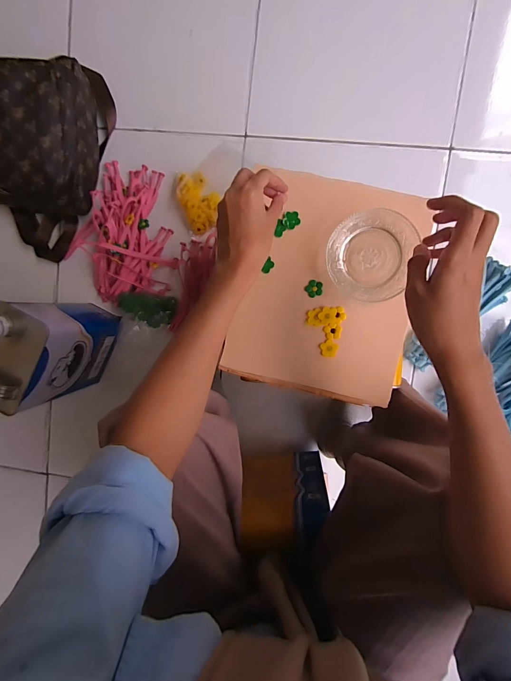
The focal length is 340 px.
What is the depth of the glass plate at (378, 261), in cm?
43.1
